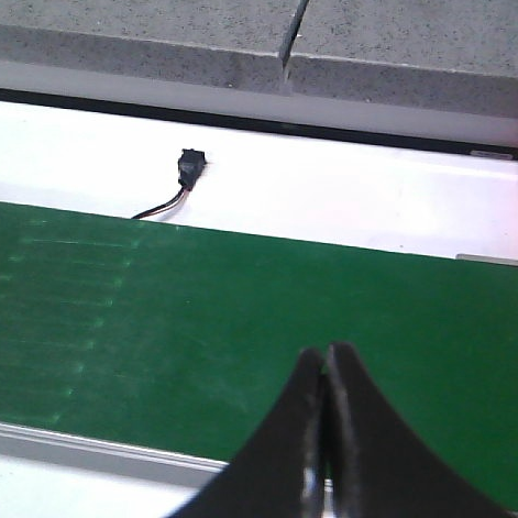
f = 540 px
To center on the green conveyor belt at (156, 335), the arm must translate left.
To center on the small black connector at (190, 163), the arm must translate left.
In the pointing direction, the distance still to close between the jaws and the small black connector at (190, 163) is 38.4cm.
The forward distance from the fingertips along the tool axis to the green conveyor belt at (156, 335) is 18.5cm.
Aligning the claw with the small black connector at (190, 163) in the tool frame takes 12.3cm left and 3.5cm down.
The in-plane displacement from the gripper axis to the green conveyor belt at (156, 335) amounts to 10.2cm left and 9.5cm down.
